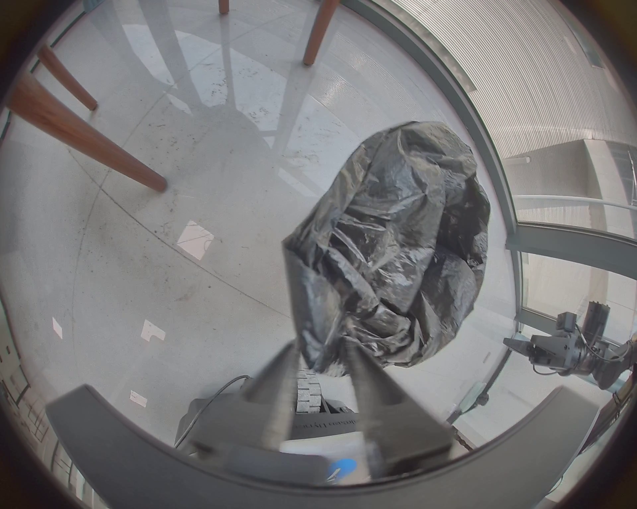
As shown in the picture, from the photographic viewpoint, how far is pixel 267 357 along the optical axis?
1.176ft

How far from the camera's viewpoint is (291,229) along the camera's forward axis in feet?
1.105

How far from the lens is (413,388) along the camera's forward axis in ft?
2.088

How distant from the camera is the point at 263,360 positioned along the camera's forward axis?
0.355 m

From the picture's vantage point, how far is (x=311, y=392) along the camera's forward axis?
0.290m

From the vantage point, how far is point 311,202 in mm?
343
